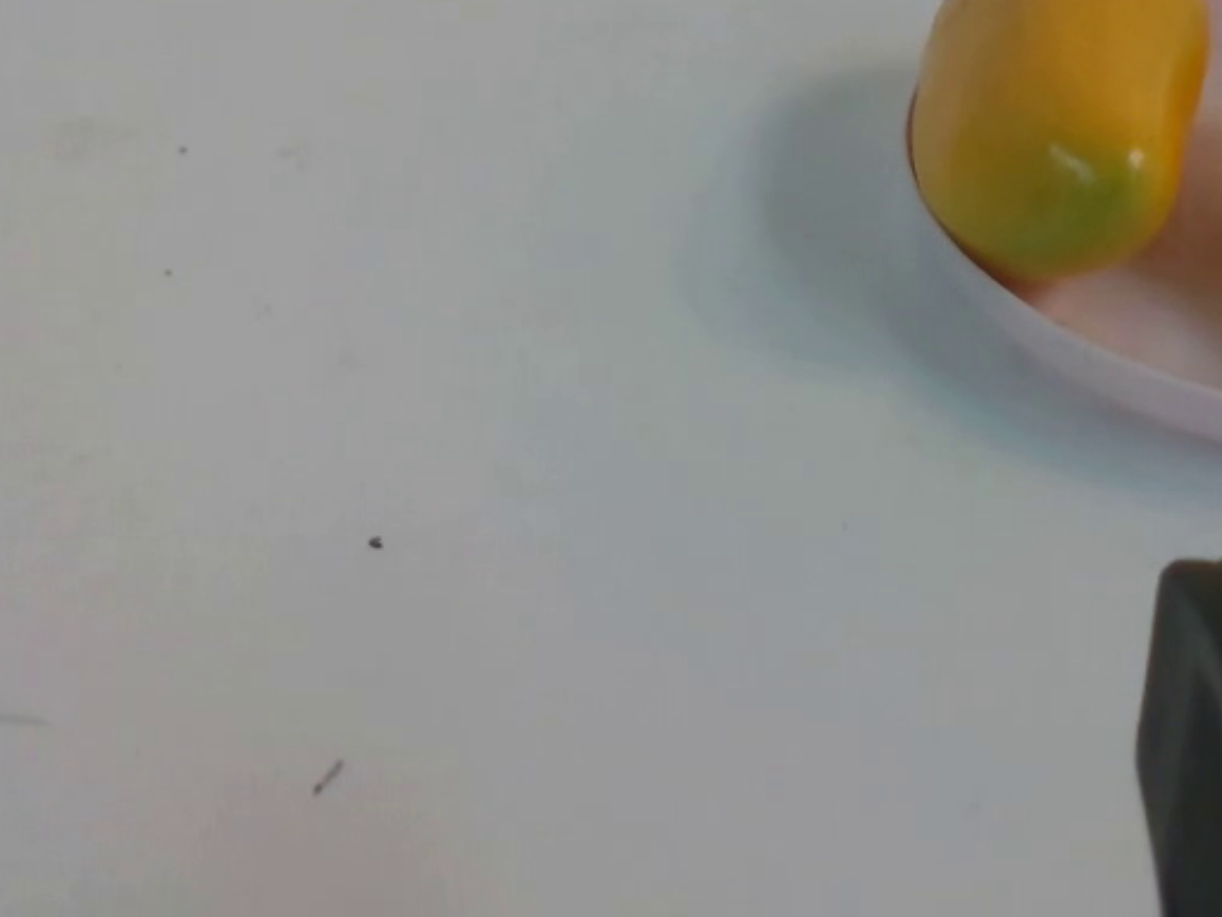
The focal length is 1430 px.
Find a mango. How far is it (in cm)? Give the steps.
Location: (1063, 72)
Edge pixels: (922, 59), (1190, 123)
Apparent span = sqrt((1190 - 922)^2 + (123 - 59)^2) = 276 px
True span ≈ 5.9 cm
Distance = focal length * true span / apparent span = 1430 * 5.9 / 276 = 30.6 cm
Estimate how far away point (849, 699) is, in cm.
25.4
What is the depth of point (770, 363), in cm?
31.9
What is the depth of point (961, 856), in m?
0.232
